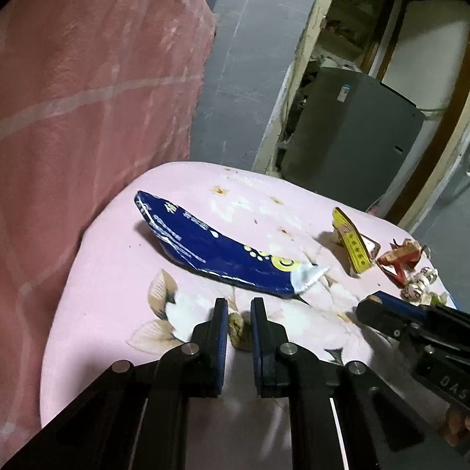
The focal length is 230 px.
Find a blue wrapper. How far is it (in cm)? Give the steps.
Pixel: (213, 253)
Edge pixels: (146, 222), (307, 290)
Size in the image = √((307 - 146)² + (290 - 222)²) = 175 px
True size ≈ 11.4 cm
Depth = focal length · true size / size in the image = 230 · 11.4 / 175 = 15.0 cm
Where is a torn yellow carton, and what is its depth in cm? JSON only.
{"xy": [353, 240], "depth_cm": 19.4}
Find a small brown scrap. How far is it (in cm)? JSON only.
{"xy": [238, 328], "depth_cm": 11.8}
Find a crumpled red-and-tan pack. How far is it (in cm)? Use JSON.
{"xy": [400, 259], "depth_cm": 20.6}
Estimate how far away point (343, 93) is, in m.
0.786
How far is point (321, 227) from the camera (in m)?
0.246
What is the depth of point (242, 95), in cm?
48.5
